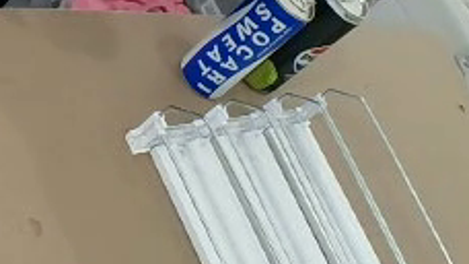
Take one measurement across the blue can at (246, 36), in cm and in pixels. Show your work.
True size ≈ 4.8 cm
Endpoints: (229, 18), (267, 58)
Size in the image = √((267 - 229)² + (58 - 18)²) = 55 px
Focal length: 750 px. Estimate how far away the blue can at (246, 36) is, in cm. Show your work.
Distance from the camera = focal length × true size / size in the image = 750 × 4.8 / 55 = 65.5 cm
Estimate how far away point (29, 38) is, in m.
0.566
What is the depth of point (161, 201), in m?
0.591
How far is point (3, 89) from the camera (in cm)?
52.7
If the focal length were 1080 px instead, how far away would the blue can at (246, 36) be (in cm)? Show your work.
Distance from the camera = focal length × true size / size in the image = 1080 × 4.8 / 55 = 94.3 cm
